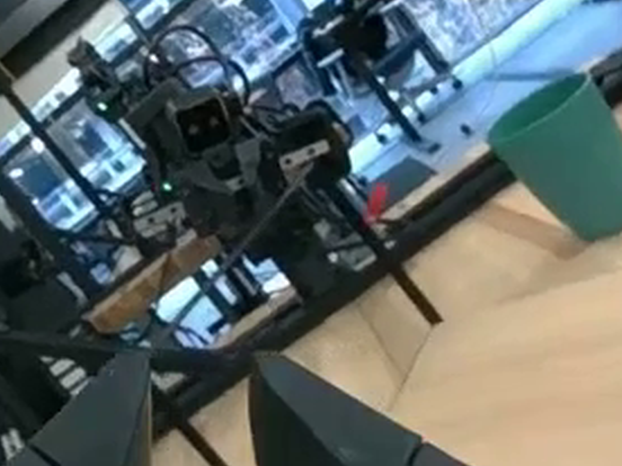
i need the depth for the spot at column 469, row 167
about 2.7 feet

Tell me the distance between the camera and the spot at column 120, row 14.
about 14.8 feet

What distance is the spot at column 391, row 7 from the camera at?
about 15.0 feet

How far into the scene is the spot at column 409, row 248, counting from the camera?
about 2.6 feet

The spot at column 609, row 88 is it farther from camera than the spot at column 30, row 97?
no

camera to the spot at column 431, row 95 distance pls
about 15.4 feet

